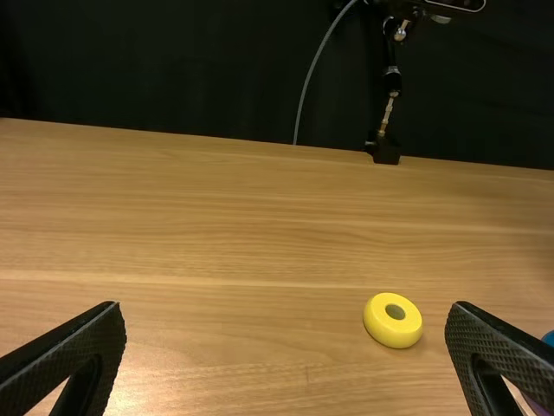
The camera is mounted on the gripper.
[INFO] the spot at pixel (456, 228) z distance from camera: 448 millimetres
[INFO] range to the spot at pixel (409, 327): 268 millimetres
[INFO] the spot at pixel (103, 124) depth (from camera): 626 millimetres
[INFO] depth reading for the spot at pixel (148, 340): 249 millimetres
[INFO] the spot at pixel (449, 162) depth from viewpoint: 655 millimetres
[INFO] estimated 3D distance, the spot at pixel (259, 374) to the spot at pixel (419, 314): 141 millimetres
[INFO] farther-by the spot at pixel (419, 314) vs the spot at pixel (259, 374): 42 millimetres
